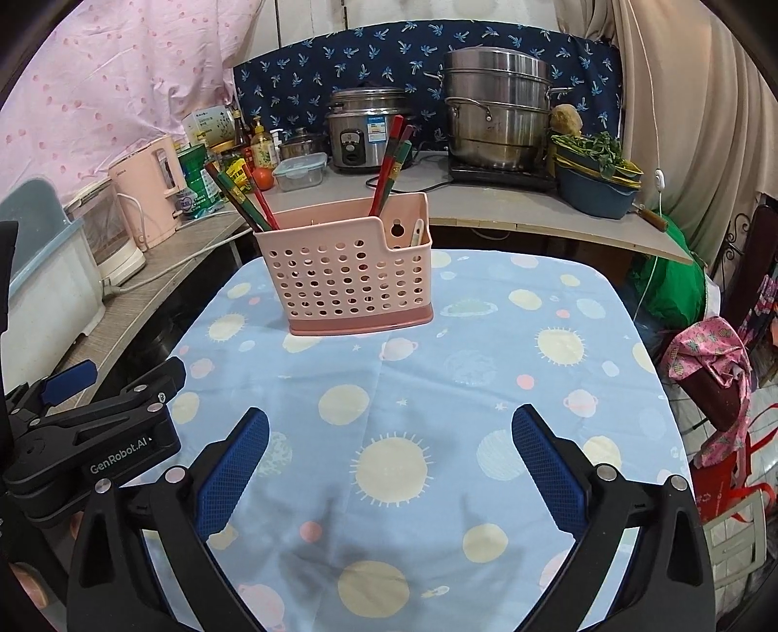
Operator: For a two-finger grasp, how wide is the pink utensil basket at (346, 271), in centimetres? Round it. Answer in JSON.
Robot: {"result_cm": 18}
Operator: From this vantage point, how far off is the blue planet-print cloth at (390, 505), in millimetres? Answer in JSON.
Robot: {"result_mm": 217}
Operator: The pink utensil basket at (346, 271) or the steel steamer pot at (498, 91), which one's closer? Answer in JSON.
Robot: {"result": "pink utensil basket"}
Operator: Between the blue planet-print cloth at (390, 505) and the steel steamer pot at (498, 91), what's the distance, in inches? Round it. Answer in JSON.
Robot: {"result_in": 30}
